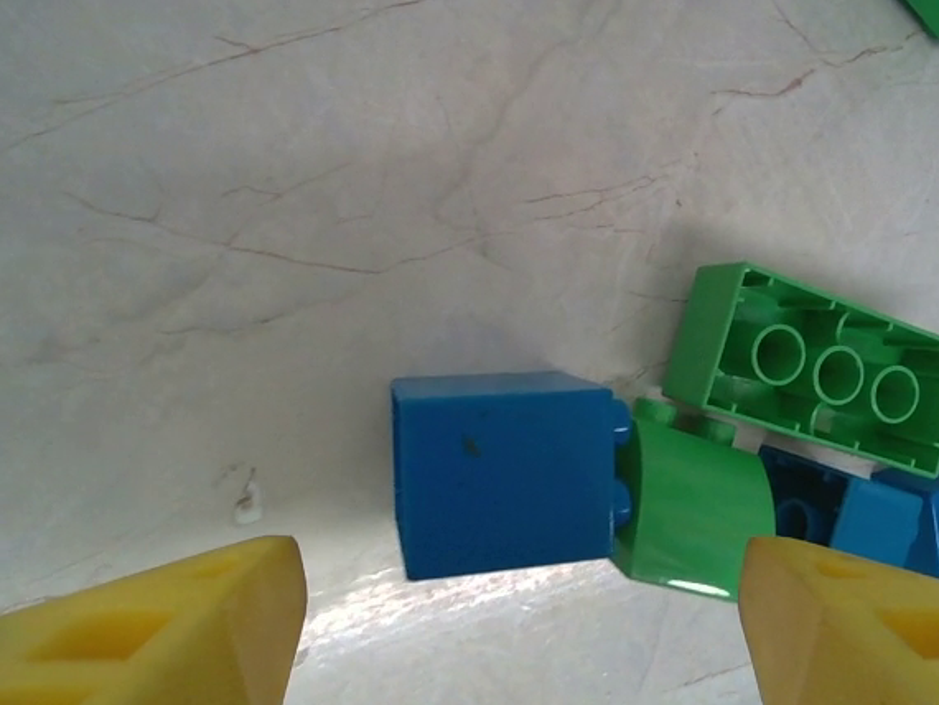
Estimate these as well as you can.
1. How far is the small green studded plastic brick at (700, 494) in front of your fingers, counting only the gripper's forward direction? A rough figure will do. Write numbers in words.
thirty-three millimetres
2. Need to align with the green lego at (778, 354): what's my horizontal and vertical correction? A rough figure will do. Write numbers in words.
fifty-six millimetres right, five millimetres up
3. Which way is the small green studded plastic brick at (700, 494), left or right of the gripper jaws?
right
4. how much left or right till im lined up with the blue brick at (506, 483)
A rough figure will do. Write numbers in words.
three millimetres left
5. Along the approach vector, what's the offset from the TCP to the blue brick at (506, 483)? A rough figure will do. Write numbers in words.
twenty-two millimetres
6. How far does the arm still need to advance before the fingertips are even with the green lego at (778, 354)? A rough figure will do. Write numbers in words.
fifty-six millimetres
